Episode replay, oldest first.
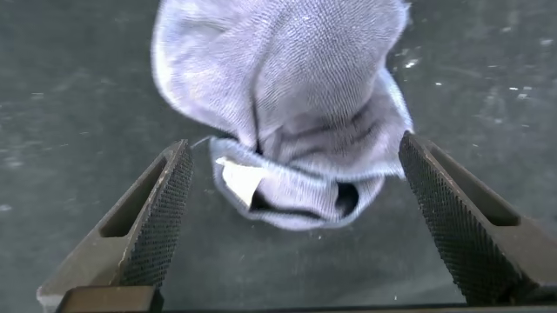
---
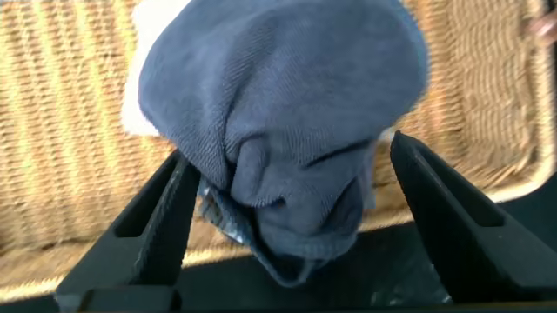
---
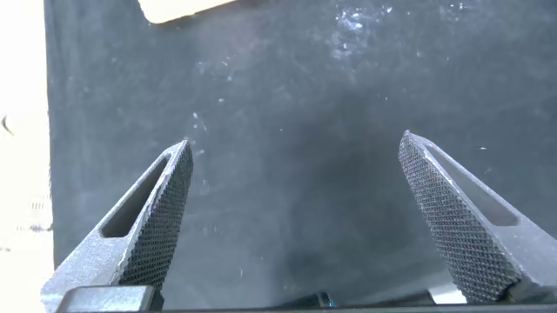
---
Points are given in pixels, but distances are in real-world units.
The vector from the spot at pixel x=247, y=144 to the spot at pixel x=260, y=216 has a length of 9.5 cm.
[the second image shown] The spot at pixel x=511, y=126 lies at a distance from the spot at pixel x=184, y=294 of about 27.0 cm.
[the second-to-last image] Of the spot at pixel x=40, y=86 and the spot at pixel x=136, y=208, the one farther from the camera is the spot at pixel x=40, y=86.
